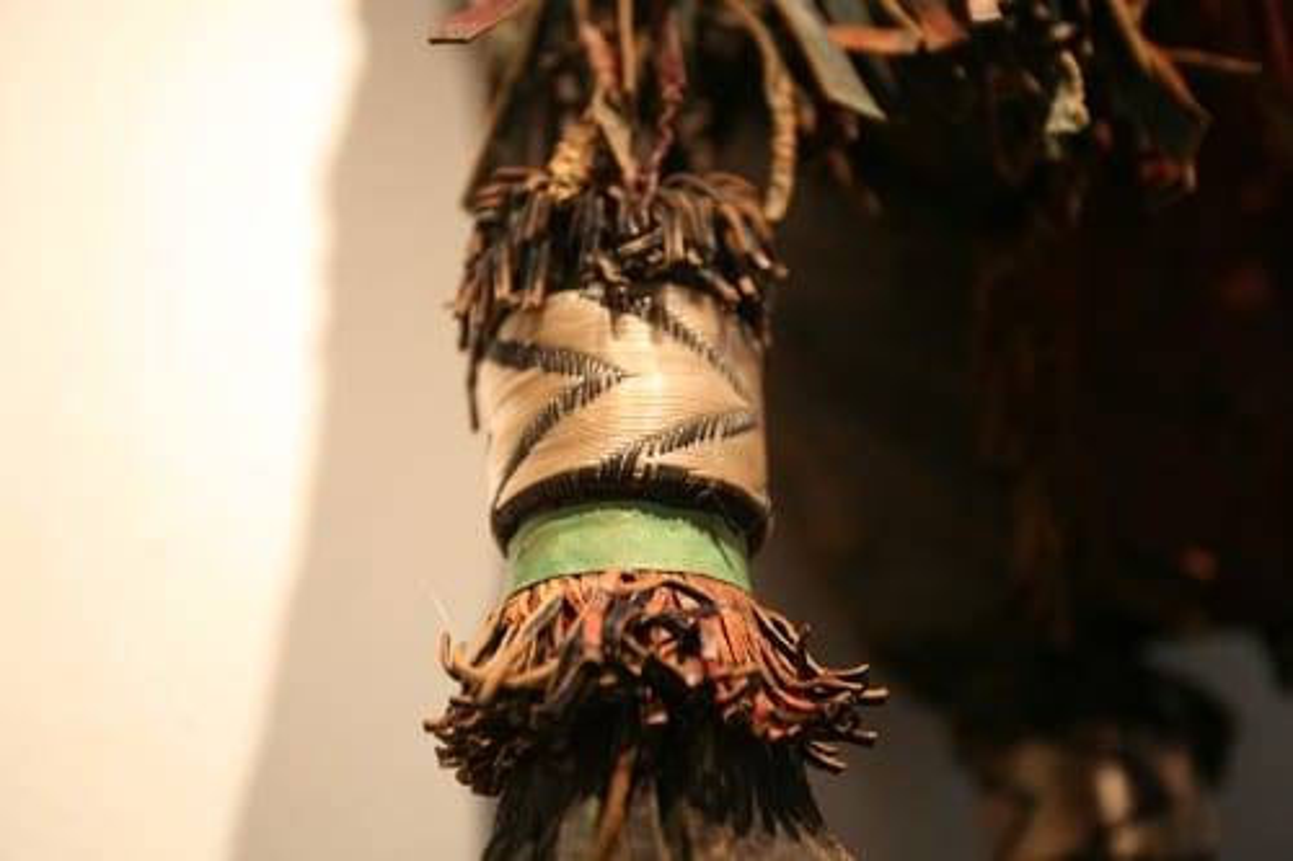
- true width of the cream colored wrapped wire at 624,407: 8 cm
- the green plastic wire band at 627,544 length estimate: 7 cm
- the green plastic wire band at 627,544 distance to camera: 76 cm
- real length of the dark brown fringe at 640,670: 11 cm
